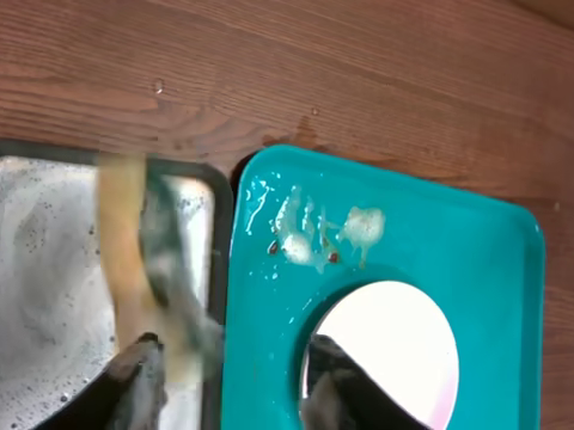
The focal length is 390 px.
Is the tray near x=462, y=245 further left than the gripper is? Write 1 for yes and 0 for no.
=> 0
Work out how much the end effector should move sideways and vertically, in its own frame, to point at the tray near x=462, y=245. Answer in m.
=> 0.261 to the right; 0.154 down
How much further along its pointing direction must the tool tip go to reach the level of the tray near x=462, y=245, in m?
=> 0.315
